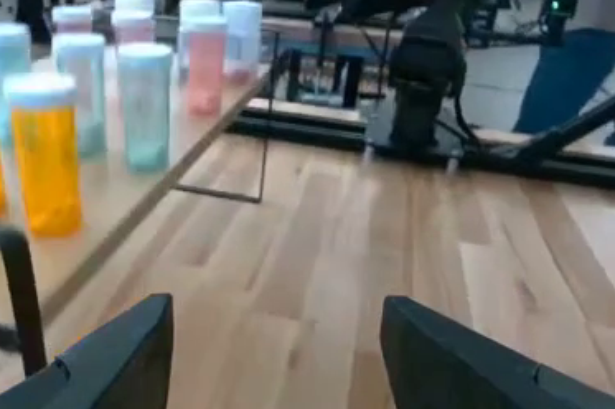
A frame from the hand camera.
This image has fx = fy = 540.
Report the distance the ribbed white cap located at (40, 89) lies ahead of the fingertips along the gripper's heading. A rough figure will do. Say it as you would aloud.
one hundred eight millimetres

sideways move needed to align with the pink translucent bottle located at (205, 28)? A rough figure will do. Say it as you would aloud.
thirty-three millimetres to the left

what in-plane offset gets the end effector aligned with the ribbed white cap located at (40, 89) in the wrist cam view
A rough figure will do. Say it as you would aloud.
eighty-five millimetres to the left; thirty-six millimetres up

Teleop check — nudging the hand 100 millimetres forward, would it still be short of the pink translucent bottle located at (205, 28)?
yes

